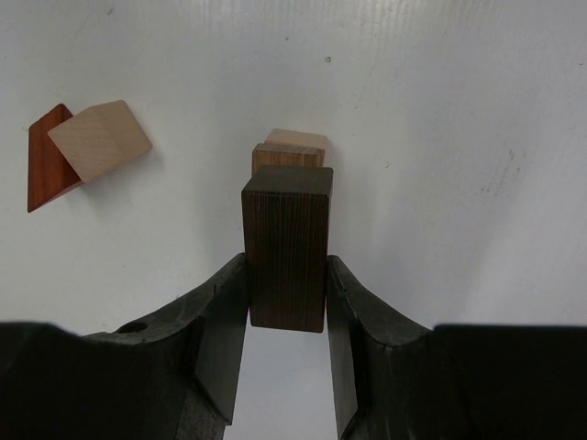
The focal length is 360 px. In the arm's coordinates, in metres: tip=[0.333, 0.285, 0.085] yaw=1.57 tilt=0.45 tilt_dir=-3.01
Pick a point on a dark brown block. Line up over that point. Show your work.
Dark brown block: at (53, 178)
Where the gripper would land: (288, 262)
Offset right in the image ≈ -0.126 m
Offset up in the image ≈ 0.022 m
Image right, in the arm's axes = (cos(yaw), sin(yaw)) = (cos(1.57), sin(1.57)) = (0.001, 1.000)
Image up, in the arm's axes = (-sin(yaw), cos(yaw)) = (-1.000, 0.001)
Move = offset right × image right + offset up × image up = -0.126 × (0.001, 1.000) + 0.022 × (-1.000, 0.001) = (-0.022, -0.126) m
Goal = tip + move = (0.333, 0.285) + (-0.022, -0.126) = (0.311, 0.159) m
Length of the move = √((-0.022)² + (-0.126)²) = 0.128 m
Lined up to begin with (within 0.02 m)? 0.128 ≥ 0.02, so no
